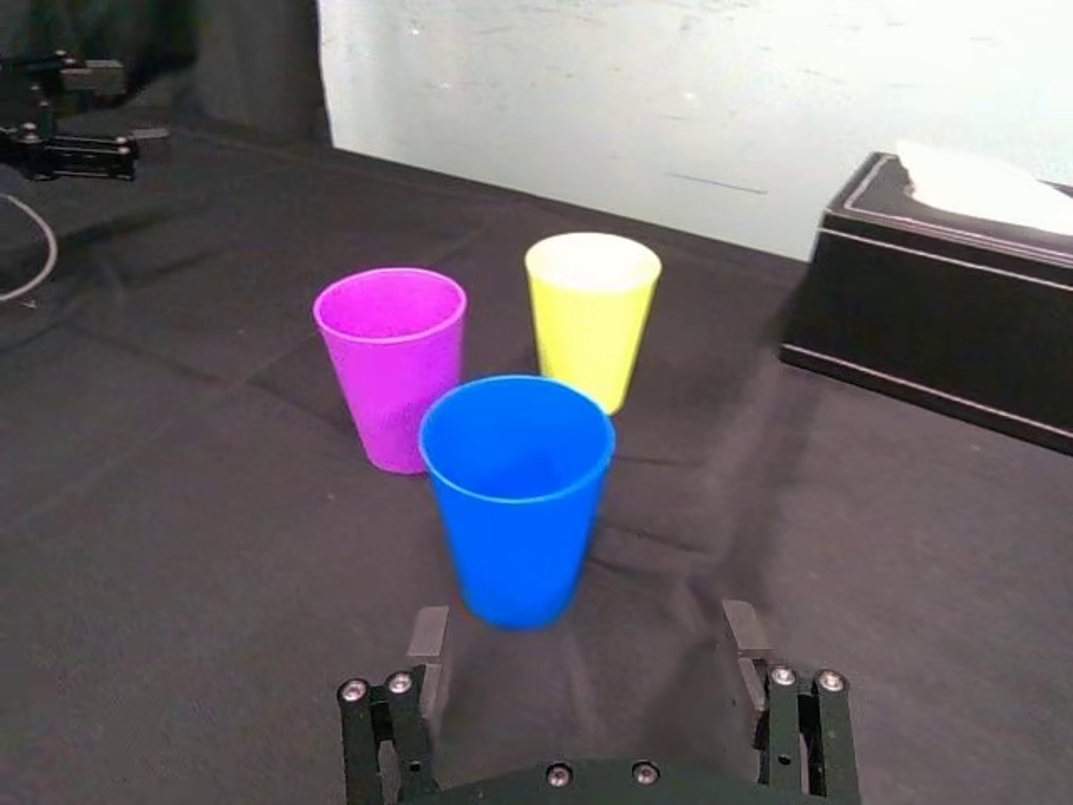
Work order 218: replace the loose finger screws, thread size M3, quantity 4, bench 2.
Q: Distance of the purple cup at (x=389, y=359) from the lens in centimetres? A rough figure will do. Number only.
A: 27
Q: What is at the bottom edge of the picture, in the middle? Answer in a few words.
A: A two-fingered robot gripper
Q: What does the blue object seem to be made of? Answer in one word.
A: Plastic
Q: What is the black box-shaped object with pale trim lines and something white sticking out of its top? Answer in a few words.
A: A tissue box
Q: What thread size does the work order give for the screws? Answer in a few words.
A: M3
